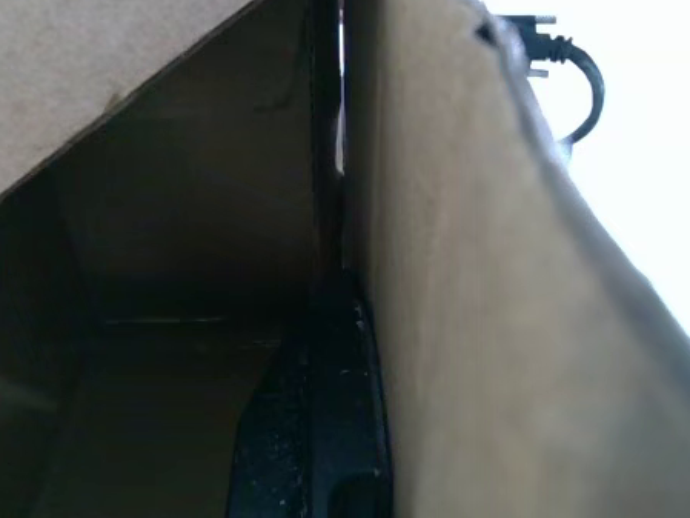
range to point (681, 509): 37mm.
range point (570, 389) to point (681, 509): 9mm.
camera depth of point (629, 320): 38mm.
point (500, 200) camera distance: 49mm.
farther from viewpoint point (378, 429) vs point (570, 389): Point (378, 429).
